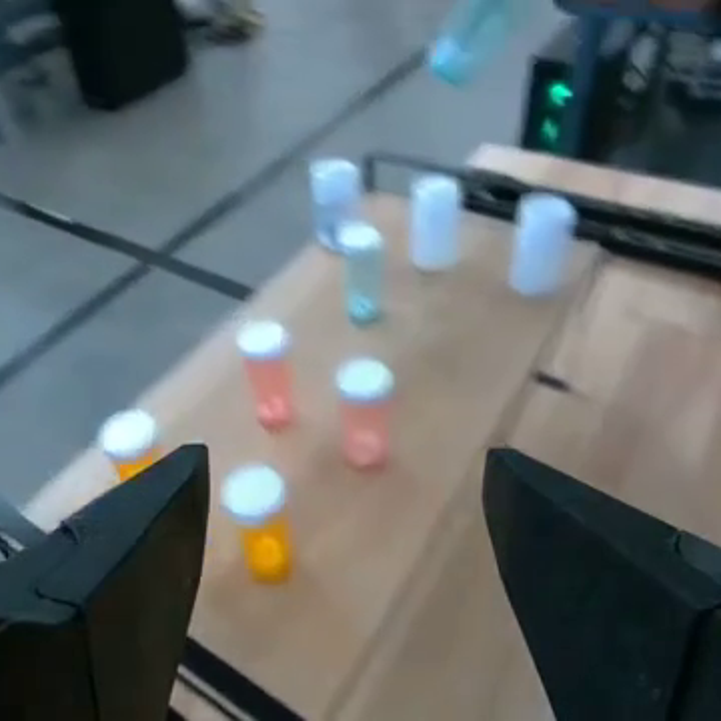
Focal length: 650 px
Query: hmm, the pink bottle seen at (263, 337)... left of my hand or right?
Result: left
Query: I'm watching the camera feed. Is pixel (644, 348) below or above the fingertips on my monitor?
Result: above
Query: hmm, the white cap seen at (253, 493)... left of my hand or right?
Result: left
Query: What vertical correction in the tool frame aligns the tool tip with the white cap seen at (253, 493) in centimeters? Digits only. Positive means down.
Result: 9.0
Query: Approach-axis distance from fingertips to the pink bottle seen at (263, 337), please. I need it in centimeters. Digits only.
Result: 23.4
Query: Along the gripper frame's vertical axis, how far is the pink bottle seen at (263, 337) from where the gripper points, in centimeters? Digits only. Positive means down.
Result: 4.9
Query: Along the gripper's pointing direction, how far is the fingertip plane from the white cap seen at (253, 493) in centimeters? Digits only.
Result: 14.4
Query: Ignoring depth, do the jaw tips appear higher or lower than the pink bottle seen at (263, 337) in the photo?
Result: lower
